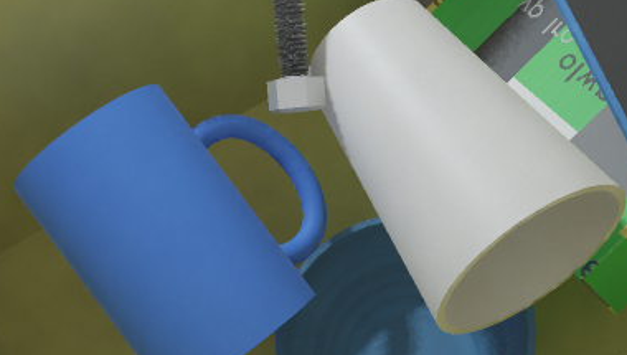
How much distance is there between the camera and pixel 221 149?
52.6 cm

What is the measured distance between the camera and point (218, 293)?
37.0 cm

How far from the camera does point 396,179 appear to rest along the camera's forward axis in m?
0.352

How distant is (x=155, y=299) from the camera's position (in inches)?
14.59

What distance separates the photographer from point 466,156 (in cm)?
33.7
